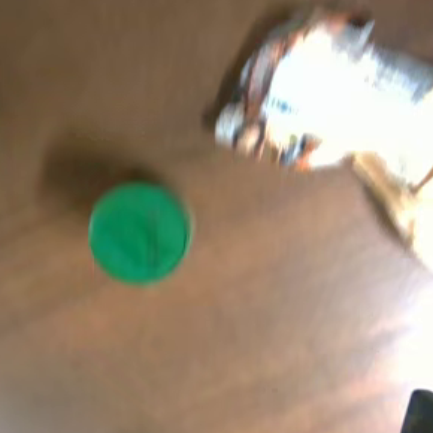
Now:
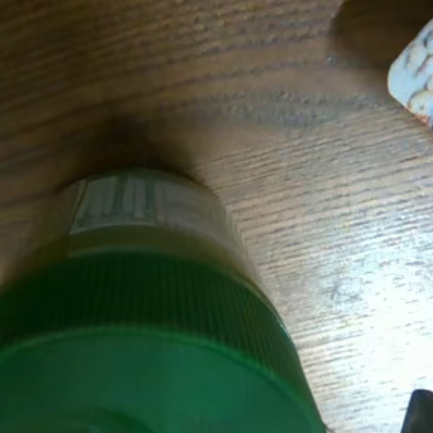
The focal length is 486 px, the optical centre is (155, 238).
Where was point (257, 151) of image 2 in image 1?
[189, 165]
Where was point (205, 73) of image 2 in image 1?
[164, 143]
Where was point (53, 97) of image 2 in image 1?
[116, 162]
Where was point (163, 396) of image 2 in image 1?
[139, 201]
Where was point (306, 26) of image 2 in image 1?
[194, 121]
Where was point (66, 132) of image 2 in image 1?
[122, 173]
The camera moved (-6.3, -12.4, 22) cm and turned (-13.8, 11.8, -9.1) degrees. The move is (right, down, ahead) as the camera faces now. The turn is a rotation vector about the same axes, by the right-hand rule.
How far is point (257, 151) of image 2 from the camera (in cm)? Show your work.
In image 1: (189, 165)
Lens distortion: small
Without the rotation = (189, 165) rotated by (13.8, -11.8, 9.1) degrees = (109, 36)
Parallax in x = 109 - 257 = -148 px
Pixels from centre = 109 - 155 = -46 px
Depth = (focal length * move right - pixels from centre * move ahead) / parallax = (486 * (-6.3) - (-46) * 22) / (-148) = (-3061.8 - (-1012)) / (-148) = -2049.8 / (-148) = 13.9 cm
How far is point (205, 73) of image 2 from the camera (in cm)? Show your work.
In image 1: (164, 143)
Lens distortion: small
Without the rotation = (164, 143) rotated by (13.8, -11.8, 9.1) degrees = (86, 5)
Parallax in x = 86 - 205 = -119 px
Pixels from centre = 86 - 155 = -69 px
Depth = (focal length * move right - pixels from centre * move ahead) / parallax = (486 * (-6.3) - (-69) * 22) / (-119) = (-3061.8 - (-1518)) / (-119) = -1543.8 / (-119) = 13.0 cm
